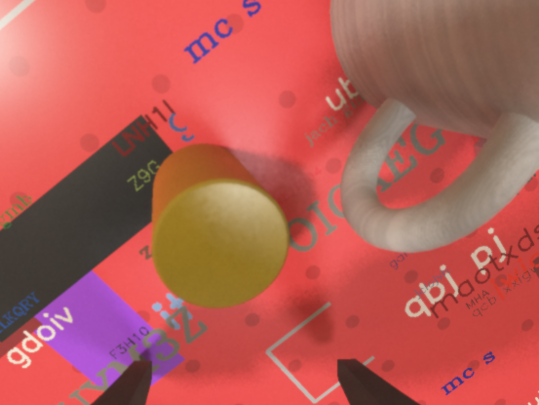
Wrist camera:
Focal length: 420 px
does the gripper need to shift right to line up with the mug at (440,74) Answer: yes
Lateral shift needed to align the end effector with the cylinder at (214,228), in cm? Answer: 1.0 cm to the left
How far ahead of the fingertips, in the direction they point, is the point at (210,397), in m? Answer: 0.011 m
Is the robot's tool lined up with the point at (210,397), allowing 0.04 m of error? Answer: yes
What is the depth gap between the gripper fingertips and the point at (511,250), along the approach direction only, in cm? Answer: 1.5 cm
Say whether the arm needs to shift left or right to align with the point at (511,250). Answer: right
